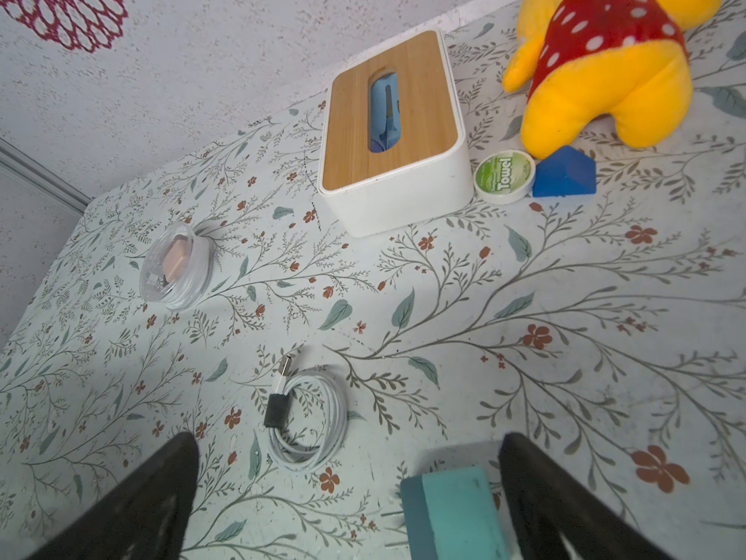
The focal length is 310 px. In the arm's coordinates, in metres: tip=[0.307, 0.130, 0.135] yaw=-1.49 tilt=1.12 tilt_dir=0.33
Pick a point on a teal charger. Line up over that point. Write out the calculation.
Teal charger: pixel (454, 513)
Where the gripper would land: (434, 475)
Offset right in the image ~ 0.008 m
Offset up in the image ~ -0.015 m
Image right, in the arm's axes = (cos(yaw), sin(yaw)) = (cos(-1.49), sin(-1.49)) = (0.081, -0.997)
Image up, in the arm's axes = (-sin(yaw), cos(yaw)) = (0.997, 0.081)
Move = offset right * image right + offset up * image up = 0.008 * (0.081, -0.997) + (-0.015) * (0.997, 0.081) = (-0.014, -0.009) m
Goal = tip + move = (0.307, 0.130) + (-0.014, -0.009) = (0.293, 0.121) m
Length of the move = sqrt((-0.014)**2 + (-0.009)**2) = 0.017 m
Lined up before the move (within 0.02 m)? 0.017 < 0.02, so yes
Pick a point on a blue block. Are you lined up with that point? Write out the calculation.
Blue block: pixel (563, 172)
Where the gripper would land: (434, 475)
Offset right in the image ~ 0.119 m
Offset up in the image ~ 0.178 m
Image right, in the arm's axes = (cos(yaw), sin(yaw)) = (cos(-1.49), sin(-1.49)) = (0.081, -0.997)
Image up, in the arm's axes = (-sin(yaw), cos(yaw)) = (0.997, 0.081)
Move = offset right * image right + offset up * image up = 0.119 * (0.081, -0.997) + 0.178 * (0.997, 0.081) = (0.187, -0.104) m
Goal = tip + move = (0.307, 0.130) + (0.187, -0.104) = (0.494, 0.026) m
Length of the move = sqrt(0.187**2 + (-0.104)**2) = 0.214 m
Lined up (within 0.02 m)? 0.214 >= 0.02, so no
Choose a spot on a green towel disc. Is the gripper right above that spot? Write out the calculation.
Green towel disc: pixel (505, 174)
Where the gripper would land: (434, 475)
Offset right in the image ~ 0.083 m
Offset up in the image ~ 0.196 m
Image right, in the arm's axes = (cos(yaw), sin(yaw)) = (cos(-1.49), sin(-1.49)) = (0.081, -0.997)
Image up, in the arm's axes = (-sin(yaw), cos(yaw)) = (0.997, 0.081)
Move = offset right * image right + offset up * image up = 0.083 * (0.081, -0.997) + 0.196 * (0.997, 0.081) = (0.202, -0.067) m
Goal = tip + move = (0.307, 0.130) + (0.202, -0.067) = (0.509, 0.063) m
Length of the move = sqrt(0.202**2 + (-0.067)**2) = 0.213 m
Lined up (within 0.02 m)? 0.213 >= 0.02, so no
